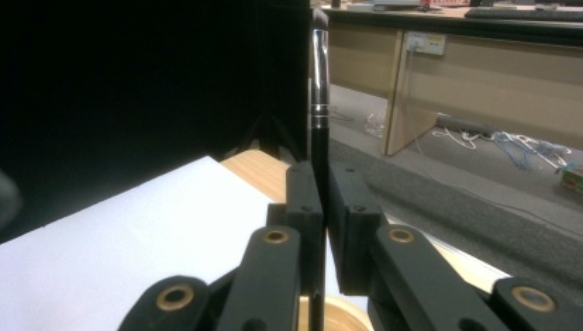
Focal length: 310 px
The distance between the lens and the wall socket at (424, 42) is 145 centimetres.
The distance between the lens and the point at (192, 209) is 41 centimetres.
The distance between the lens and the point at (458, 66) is 142 centimetres.
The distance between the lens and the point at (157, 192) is 45 centimetres.
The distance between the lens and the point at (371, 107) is 250 centimetres.
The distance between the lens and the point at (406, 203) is 153 centimetres.
